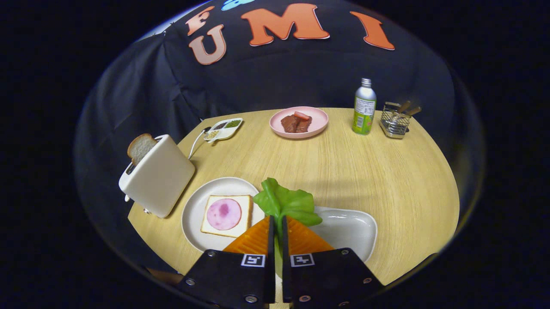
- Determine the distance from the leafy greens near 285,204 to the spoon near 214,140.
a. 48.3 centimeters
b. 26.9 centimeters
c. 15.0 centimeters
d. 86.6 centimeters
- a.
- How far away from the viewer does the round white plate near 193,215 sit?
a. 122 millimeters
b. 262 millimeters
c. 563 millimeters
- b.
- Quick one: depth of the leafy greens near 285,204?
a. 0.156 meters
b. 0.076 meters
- a.
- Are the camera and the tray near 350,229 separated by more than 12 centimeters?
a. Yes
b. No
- a.
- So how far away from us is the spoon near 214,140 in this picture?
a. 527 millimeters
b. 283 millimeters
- a.
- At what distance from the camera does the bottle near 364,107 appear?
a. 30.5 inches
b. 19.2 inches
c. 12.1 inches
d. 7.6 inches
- c.
